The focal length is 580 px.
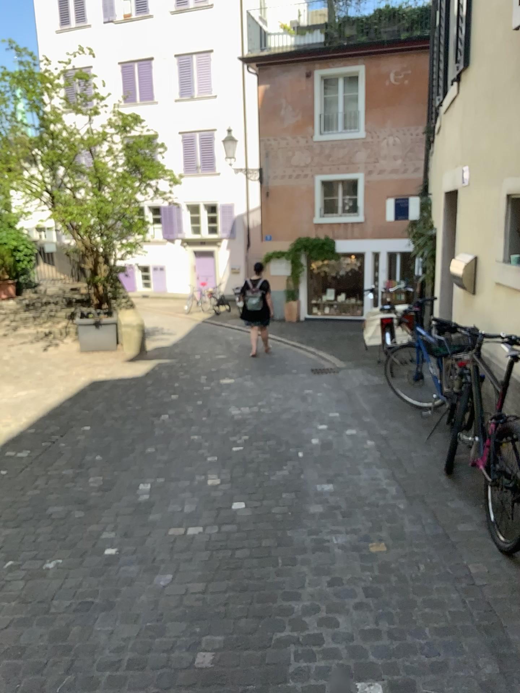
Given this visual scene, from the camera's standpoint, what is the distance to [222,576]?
2.87 metres

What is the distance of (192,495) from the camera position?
3.88 metres

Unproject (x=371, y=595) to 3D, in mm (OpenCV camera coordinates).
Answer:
(496, 1133, 2635)

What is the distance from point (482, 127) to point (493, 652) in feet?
12.5

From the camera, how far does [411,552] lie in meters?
3.00

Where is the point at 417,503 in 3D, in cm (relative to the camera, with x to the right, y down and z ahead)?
(96, 98, 358)

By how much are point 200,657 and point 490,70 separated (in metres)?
4.37

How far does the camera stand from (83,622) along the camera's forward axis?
2557 mm

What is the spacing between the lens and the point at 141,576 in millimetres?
2912

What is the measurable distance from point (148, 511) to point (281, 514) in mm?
839

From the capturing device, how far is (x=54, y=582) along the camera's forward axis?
9.52ft

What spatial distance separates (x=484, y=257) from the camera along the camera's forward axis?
15.2 feet

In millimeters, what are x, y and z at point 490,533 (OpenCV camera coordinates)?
(1239, 1022, 3160)

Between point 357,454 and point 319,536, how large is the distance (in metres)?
1.36

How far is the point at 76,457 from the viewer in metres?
4.75

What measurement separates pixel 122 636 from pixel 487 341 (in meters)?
3.31

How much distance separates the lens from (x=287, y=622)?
2.47m
